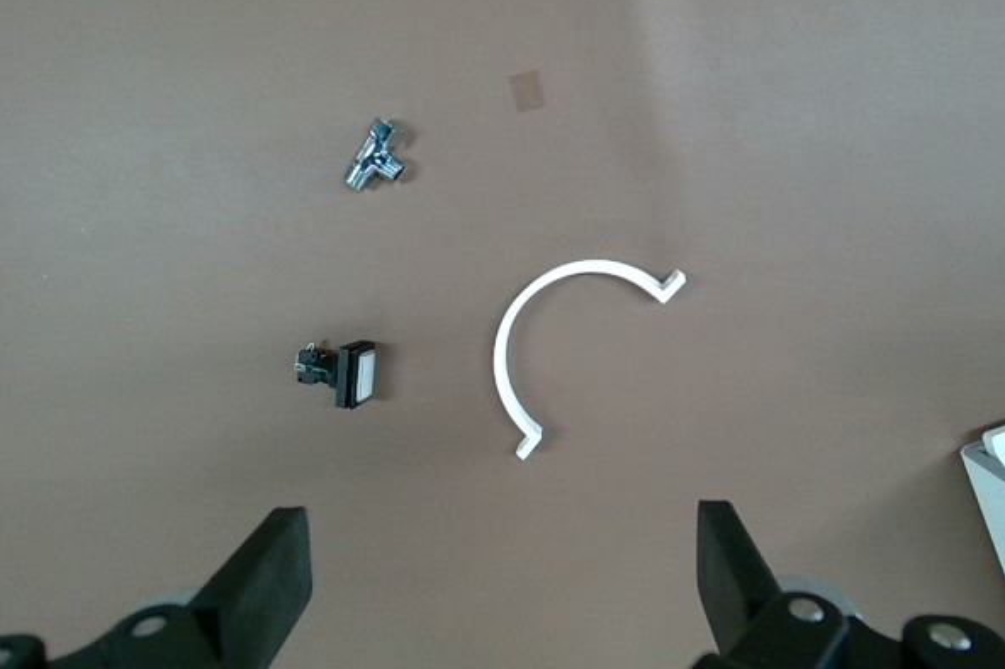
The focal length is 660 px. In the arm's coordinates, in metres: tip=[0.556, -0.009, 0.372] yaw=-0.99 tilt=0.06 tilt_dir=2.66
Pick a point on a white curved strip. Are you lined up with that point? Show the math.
White curved strip: pixel (662, 291)
Spot straight below the gripper: (561, 289)
Error right in the image: about 0.081 m
Error up in the image: about 0.001 m
Image right, in the arm's axes = (cos(yaw), sin(yaw)) = (cos(-0.99), sin(-0.99)) = (0.549, -0.836)
Image up, in the arm's axes = (-sin(yaw), cos(yaw)) = (0.836, 0.549)
Move = error right * image right + error up * image up = 0.081 * (0.549, -0.836) + 0.001 * (0.836, 0.549) = (0.045, -0.067) m
Goal = tip + move = (0.556, -0.009) + (0.045, -0.067) = (0.601, -0.076) m
Length of the move = sqrt(0.045^2 + (-0.067)^2) = 0.081 m
Lined up (within 0.02 m)? 0.081 >= 0.02, so no
